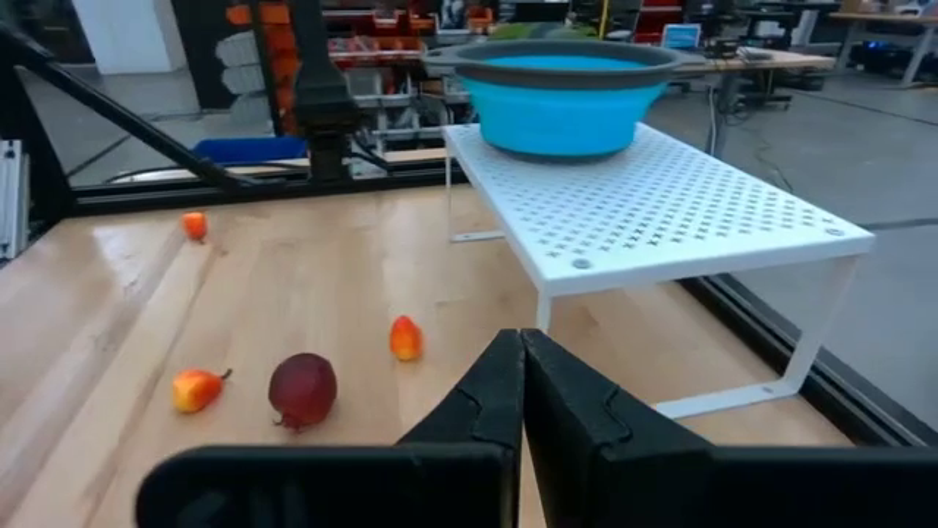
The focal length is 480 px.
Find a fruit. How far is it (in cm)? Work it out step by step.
Location: (301, 393)
Edges: (293, 355), (312, 424)
Size in the image = √((312 - 293)² + (424 - 355)²) = 72 px
Actual size ≈ 5.1 cm
Distance from the camera = focal length · actual size / size in the image = 480 · 5.1 / 72 = 34.0 cm
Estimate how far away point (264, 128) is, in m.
2.68
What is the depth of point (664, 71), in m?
0.35
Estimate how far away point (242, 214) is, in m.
0.66
